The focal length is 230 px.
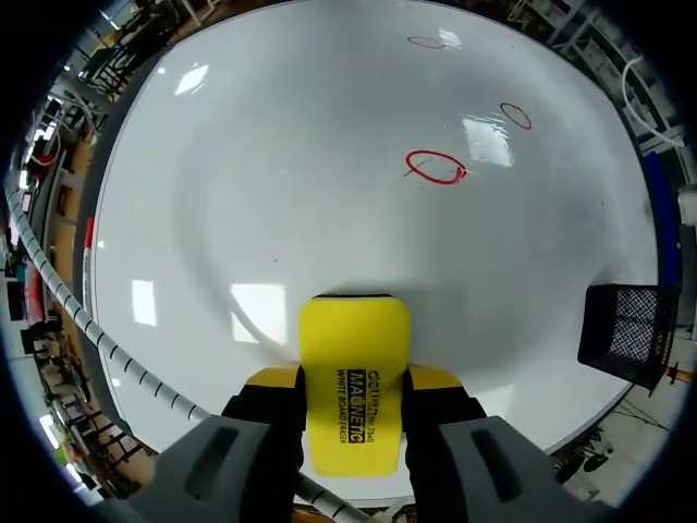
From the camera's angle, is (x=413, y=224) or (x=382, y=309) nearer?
(x=382, y=309)

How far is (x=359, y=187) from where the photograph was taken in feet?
0.413

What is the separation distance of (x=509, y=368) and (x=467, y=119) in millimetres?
180

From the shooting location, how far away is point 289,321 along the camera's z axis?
0.405 feet

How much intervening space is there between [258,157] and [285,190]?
0.034m

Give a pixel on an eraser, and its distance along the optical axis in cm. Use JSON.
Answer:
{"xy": [354, 381], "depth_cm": 9.1}

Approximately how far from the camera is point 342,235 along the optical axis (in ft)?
0.410

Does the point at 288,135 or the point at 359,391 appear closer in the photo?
the point at 359,391

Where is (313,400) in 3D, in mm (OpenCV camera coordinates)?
(-19, 61, 91)

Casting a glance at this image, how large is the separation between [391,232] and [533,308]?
0.372 feet

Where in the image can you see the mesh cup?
(626,333)

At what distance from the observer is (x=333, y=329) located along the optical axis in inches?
3.58

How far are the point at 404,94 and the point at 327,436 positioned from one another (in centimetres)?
21.7

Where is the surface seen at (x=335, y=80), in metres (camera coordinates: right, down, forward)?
(-0.014, -0.140, 0.130)

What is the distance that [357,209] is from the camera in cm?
12.5

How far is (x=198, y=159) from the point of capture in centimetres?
12.9

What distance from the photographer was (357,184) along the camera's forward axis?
126 mm

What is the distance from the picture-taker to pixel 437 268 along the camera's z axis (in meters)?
0.124
